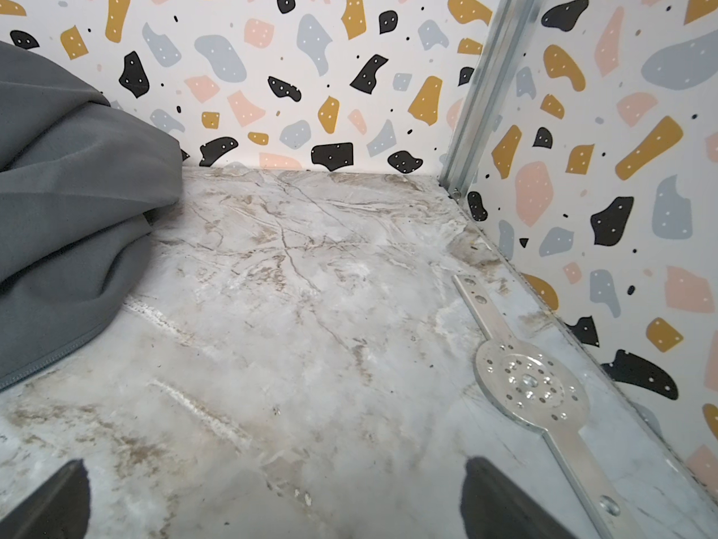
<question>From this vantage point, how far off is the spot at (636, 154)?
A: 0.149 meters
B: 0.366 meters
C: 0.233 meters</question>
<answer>B</answer>
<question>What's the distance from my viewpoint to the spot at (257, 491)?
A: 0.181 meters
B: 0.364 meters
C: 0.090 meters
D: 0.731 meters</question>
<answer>A</answer>
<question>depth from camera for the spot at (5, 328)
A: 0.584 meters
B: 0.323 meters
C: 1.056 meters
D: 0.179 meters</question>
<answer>D</answer>
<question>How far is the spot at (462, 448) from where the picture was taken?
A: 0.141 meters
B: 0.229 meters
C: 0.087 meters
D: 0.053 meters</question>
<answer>B</answer>
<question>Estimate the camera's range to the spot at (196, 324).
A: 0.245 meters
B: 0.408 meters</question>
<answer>A</answer>
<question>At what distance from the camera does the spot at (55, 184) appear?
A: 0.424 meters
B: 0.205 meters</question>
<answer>B</answer>
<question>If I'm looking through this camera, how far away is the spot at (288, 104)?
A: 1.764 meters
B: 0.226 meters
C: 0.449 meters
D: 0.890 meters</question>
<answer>C</answer>
